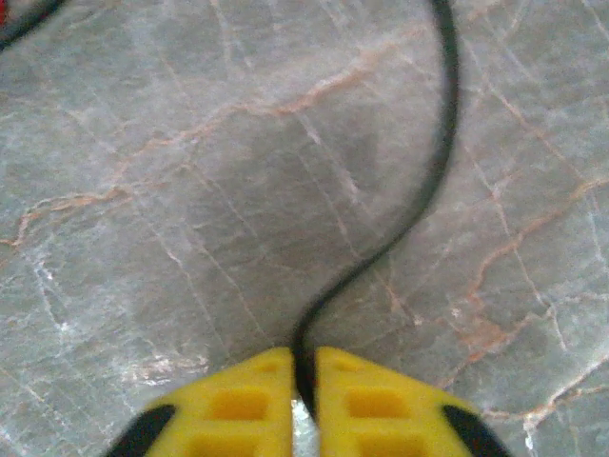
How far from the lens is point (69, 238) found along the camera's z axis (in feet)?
0.29

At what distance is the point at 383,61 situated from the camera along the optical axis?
3.17 inches

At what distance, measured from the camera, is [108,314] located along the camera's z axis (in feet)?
0.30

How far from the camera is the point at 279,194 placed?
0.282 feet

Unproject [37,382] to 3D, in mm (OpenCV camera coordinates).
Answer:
(-70, 40, 95)

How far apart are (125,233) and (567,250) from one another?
10.5 cm

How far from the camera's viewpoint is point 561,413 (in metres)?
0.10

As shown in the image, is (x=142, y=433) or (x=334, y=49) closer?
(x=142, y=433)

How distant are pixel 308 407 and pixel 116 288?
0.06 meters

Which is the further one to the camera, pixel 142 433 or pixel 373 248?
pixel 373 248

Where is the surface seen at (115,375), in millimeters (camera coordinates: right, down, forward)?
(-49, 38, 94)

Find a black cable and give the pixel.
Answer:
(432,172)

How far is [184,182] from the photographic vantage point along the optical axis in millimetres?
85

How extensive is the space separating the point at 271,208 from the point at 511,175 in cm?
5.6

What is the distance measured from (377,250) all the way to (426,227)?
0.01m

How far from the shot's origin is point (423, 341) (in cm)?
9.2

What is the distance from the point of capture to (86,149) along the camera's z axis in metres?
0.08
